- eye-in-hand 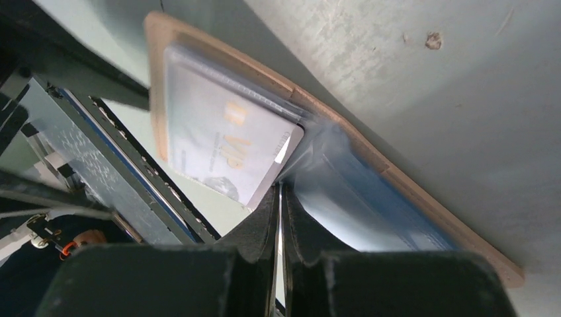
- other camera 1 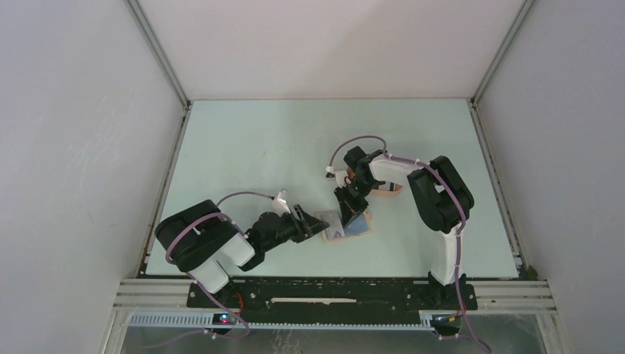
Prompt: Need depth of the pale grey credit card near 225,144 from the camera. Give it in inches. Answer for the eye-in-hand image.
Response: ~5.2 in

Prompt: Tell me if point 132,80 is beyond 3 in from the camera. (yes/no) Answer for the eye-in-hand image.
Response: yes

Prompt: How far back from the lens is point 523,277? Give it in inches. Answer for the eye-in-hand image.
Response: ~3.7 in

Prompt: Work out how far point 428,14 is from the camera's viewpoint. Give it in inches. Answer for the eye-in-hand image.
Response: ~2.7 in

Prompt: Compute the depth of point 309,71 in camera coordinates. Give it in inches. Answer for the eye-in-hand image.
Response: ~3.9 in

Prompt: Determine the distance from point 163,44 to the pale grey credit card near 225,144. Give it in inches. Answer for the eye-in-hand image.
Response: ~1.9 in

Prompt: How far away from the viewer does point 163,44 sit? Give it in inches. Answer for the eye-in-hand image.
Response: ~4.2 in

